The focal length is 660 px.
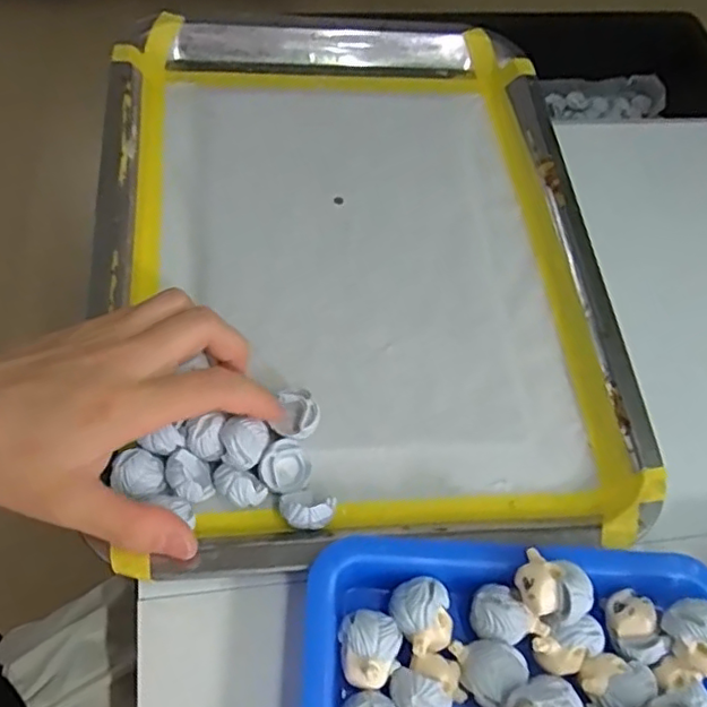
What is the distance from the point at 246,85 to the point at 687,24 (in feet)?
1.731

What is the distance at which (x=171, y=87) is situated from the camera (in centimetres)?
42.2

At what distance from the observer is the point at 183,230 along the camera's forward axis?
0.368 metres

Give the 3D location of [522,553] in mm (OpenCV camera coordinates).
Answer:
(69, 82, 269)

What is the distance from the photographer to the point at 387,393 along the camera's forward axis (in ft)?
1.073

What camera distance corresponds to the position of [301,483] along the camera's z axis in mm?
292

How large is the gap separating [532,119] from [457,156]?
0.053 meters

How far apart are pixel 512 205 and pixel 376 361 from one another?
144mm

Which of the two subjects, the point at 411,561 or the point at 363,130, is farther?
the point at 363,130

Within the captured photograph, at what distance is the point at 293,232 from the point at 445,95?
0.540ft

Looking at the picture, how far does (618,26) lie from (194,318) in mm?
628

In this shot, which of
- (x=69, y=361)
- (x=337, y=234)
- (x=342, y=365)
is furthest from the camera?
(x=337, y=234)

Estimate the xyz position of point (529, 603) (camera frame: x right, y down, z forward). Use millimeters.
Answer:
(68, 96, 253)

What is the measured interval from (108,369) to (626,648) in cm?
23.7

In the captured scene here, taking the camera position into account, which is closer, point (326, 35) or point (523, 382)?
point (523, 382)

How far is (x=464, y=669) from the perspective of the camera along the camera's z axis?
25.4 cm

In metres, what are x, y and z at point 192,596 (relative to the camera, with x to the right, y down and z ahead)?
(-0.067, 0.102, 0.270)

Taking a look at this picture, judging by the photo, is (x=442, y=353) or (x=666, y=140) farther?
(x=666, y=140)

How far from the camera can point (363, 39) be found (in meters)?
0.451

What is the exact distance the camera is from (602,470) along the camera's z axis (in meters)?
0.319

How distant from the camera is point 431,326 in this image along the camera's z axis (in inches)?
13.87

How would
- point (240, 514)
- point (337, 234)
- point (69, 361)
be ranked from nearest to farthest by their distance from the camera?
point (69, 361) → point (240, 514) → point (337, 234)

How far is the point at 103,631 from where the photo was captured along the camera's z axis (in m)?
0.348
